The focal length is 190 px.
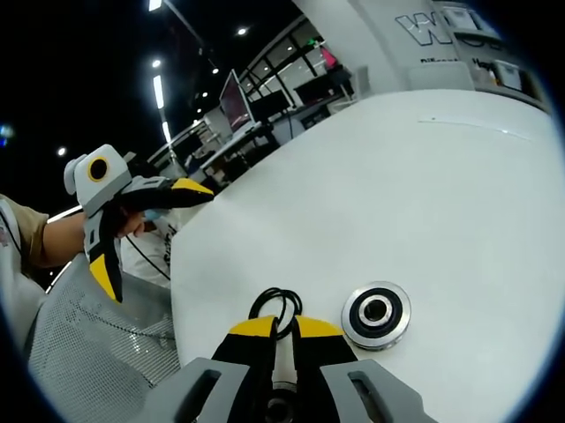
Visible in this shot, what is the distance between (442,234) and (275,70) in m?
4.557

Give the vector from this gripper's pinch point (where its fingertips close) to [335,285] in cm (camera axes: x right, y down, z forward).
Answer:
(3.5, -1.3, 1.0)

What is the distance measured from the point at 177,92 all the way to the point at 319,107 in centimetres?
297.6

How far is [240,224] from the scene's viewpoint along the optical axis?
0.302 metres

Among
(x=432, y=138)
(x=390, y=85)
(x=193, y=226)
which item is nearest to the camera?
(x=432, y=138)

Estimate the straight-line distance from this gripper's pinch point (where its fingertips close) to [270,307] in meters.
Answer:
0.031

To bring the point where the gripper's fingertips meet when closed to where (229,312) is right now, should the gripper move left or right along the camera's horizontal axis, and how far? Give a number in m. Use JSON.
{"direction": "left", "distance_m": 0.060}

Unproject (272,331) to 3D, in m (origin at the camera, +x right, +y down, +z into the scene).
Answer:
(-0.006, 0.055, 0.083)

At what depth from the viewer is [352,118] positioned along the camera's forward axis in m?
0.508

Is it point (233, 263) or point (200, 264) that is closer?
point (233, 263)

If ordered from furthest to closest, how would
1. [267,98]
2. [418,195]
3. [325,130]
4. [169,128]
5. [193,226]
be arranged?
1. [169,128]
2. [267,98]
3. [325,130]
4. [193,226]
5. [418,195]

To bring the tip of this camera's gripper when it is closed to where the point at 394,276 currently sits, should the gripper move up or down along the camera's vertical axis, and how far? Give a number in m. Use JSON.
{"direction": "up", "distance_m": 0.023}

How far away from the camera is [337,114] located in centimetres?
67.6

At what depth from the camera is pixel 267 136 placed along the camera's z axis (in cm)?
74.5

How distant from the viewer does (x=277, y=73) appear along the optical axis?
10.375 feet

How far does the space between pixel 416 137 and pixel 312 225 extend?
24.9 centimetres

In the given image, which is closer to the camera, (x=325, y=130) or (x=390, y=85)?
(x=325, y=130)

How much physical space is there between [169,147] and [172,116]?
966 millimetres

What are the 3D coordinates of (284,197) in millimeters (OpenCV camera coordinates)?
(0, -40, 294)

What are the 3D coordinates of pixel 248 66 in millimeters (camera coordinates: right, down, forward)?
(-823, -3549, 3057)

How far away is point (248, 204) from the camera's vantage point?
350mm

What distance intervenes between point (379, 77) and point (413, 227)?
2.227 meters

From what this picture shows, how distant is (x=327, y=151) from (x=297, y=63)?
3.848 meters

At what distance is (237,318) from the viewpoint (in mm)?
155

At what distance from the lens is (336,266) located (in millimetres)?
149

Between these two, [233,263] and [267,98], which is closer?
[233,263]

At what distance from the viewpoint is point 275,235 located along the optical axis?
0.227m
